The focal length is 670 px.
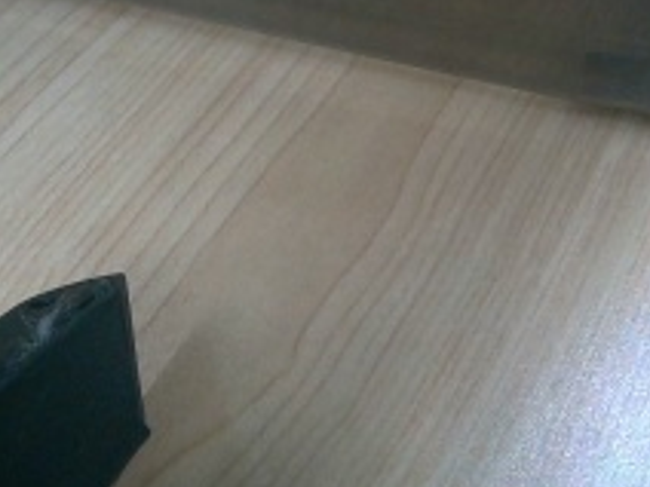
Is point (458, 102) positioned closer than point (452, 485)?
No

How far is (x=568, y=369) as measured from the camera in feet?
0.315

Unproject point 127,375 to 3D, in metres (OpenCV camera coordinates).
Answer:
(-0.023, 0.016, 0.082)

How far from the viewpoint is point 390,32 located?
0.420ft

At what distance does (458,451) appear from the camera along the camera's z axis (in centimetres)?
9.2

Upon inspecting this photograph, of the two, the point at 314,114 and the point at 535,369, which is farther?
the point at 314,114

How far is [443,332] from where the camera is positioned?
0.331 ft

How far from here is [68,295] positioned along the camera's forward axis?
0.079m

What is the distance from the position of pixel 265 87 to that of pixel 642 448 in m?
0.089

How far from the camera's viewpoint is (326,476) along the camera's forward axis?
9.2 cm

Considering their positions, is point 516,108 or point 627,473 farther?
point 516,108

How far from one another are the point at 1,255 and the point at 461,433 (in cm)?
7.9

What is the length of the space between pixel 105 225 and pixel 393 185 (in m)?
0.048

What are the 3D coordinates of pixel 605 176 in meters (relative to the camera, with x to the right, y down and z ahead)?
(0.049, -0.012, 0.112)

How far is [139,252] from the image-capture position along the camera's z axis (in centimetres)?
11.2

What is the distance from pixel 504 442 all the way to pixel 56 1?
0.121 m

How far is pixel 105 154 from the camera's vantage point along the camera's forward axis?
12.2 cm

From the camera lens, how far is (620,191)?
0.110m

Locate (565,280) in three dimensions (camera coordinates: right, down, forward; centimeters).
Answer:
(3.9, 0.6, 10.3)

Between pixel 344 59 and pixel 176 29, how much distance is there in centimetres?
3.4

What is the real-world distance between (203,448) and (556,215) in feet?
0.219
